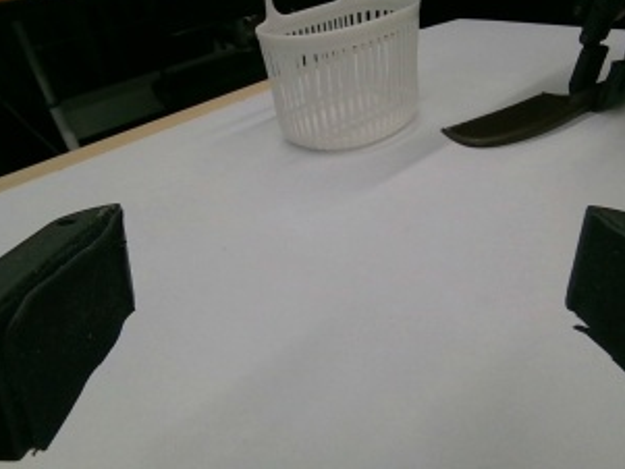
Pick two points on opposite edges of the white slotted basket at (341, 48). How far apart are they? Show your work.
True size ≈ 11.8 cm
Edge pixels: (264, 60), (416, 60)
Apparent size = 416 − 264 = 152 px
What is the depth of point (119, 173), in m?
0.39
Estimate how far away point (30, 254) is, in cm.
7.0
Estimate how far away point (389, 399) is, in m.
0.18
